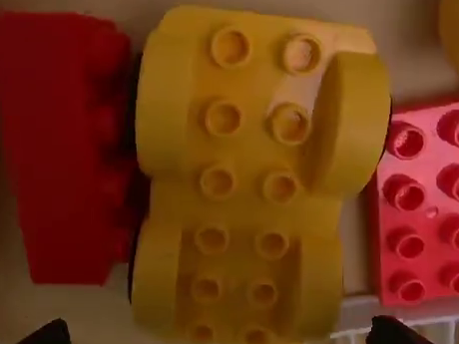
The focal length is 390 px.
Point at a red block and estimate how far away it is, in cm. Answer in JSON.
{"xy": [53, 147], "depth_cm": 8.7}
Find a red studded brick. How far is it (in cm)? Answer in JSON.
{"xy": [436, 200], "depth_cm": 11.4}
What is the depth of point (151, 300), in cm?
10.3
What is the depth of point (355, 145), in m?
0.086
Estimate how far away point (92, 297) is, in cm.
14.0
